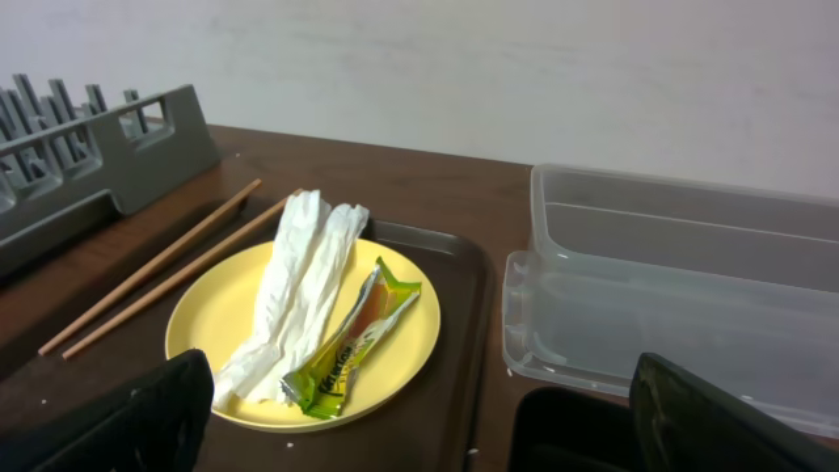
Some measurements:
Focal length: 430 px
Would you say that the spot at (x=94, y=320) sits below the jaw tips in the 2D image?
no
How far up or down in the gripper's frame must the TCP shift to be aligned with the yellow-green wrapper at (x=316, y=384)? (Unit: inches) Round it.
5 in down
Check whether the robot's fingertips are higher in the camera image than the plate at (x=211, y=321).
no
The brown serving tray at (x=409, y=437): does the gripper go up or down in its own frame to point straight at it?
down
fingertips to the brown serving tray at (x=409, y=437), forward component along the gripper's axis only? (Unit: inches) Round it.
about 4 in
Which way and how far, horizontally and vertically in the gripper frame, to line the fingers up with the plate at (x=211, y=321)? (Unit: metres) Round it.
0.15 m left, 0.11 m down
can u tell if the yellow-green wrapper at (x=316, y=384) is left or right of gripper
left
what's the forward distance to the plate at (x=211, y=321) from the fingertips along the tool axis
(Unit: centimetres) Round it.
about 18 cm
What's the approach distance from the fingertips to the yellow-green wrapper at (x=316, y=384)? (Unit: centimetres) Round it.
about 12 cm
